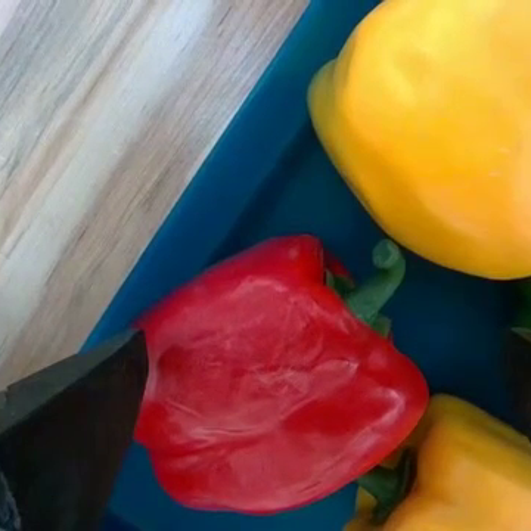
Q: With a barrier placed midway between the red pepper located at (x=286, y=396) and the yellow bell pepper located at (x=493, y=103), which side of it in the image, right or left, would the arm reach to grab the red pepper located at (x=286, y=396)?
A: left
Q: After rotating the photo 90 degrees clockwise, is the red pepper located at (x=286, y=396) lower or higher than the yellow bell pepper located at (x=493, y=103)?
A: higher
